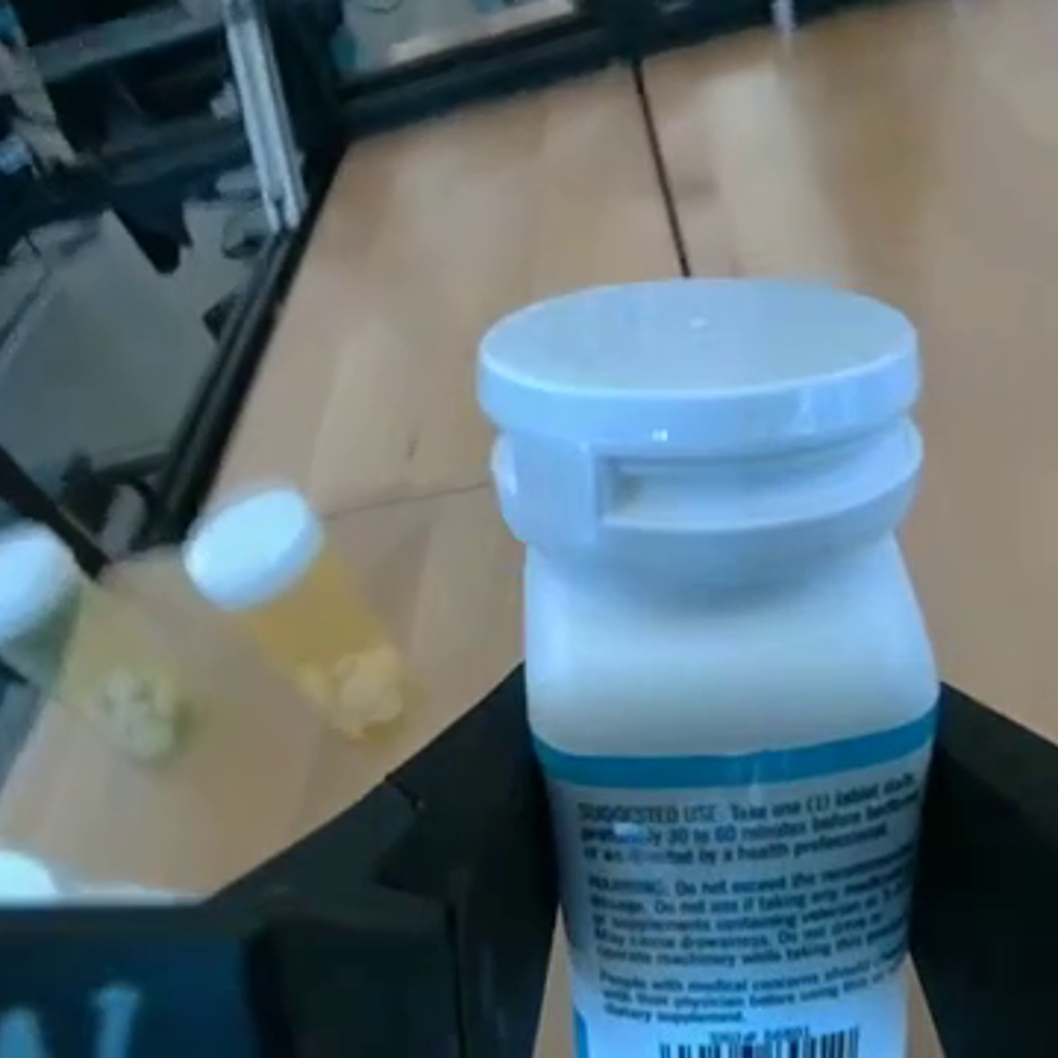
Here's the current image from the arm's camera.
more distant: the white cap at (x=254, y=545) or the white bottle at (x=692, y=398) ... white cap
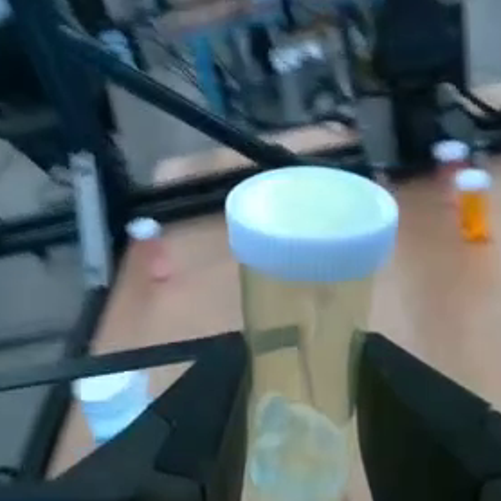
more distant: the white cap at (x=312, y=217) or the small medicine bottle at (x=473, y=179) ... small medicine bottle
